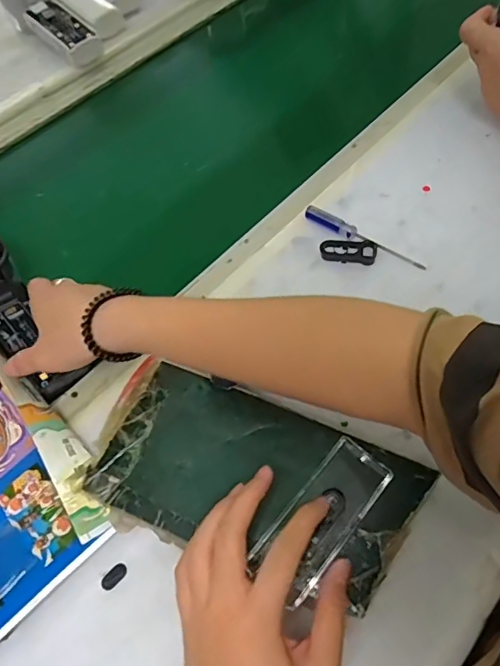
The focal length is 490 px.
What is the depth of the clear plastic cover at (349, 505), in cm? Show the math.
Edges: (392, 471), (285, 607)
Actual size across the view ~ 11.3 cm
Size in pixels = sqrt((392 - 285)**2 + (607 - 471)**2) = 173 px
Depth = focal length * actual size / size in pixels = 490 * 11.3 / 173 = 32.0 cm
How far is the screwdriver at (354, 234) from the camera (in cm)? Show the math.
Edges: (305, 210), (425, 269)
Actual size across the view ~ 12.2 cm
Size in pixels = sqrt((425 - 305)**2 + (269 - 210)**2) = 134 px
Depth = focal length * actual size / size in pixels = 490 * 12.2 / 134 = 44.6 cm
